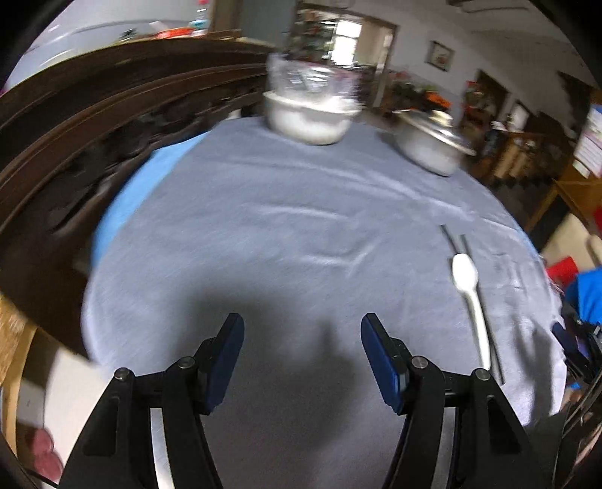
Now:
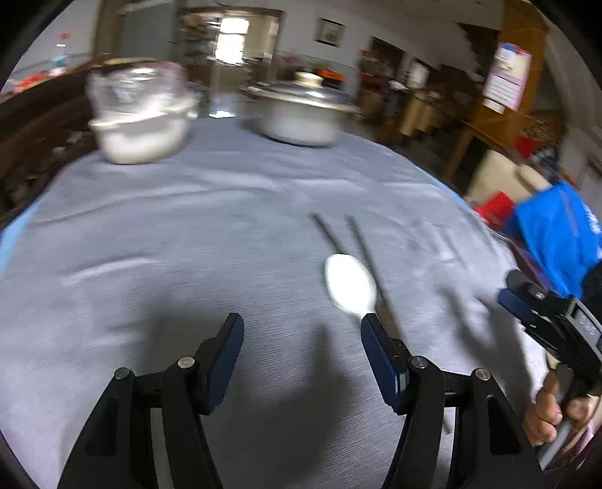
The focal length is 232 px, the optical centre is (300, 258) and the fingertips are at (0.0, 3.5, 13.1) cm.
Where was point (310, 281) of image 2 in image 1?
[441, 265]
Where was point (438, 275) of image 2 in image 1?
[508, 292]
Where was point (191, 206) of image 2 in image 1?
[360, 191]
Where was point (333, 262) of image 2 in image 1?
[457, 259]
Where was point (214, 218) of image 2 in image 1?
[380, 205]
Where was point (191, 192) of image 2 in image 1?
[359, 181]
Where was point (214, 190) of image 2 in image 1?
[374, 185]
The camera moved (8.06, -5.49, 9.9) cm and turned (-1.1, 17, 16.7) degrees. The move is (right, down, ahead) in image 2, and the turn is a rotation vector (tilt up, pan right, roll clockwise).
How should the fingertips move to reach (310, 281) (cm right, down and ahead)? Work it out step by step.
Same point in image 1: (441, 265)
Lens distortion: too large to triangulate
Estimated depth ≈ 19.0 cm
Right of the camera = (x − centre x) × depth ÷ focal length = (310 − 300) × 19.0 ÷ 232 = 0.8 cm
Down from the camera = (y − centre y) × depth ÷ focal length = (281 − 258) × 19.0 ÷ 232 = 1.9 cm
From the fingertips = (right, down, depth) − fingertips = (0.8, 1.9, 19.0) − (0.0, 3.5, 13.1) = (0.8, -1.6, 5.9) cm
Between the fingers? no
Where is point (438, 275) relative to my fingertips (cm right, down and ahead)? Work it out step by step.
Same point in image 1: (508, 292)
Lens distortion: too large to triangulate
Estimated depth ≈ 22.8 cm
Right of the camera ≈ 15.6 cm
Down from the camera ≈ 2.0 cm
From the fingertips = (right, down, depth) − fingertips = (15.6, 2.0, 22.8) − (0.0, 3.5, 13.1) = (15.6, -1.5, 9.7) cm
Between the fingers? no
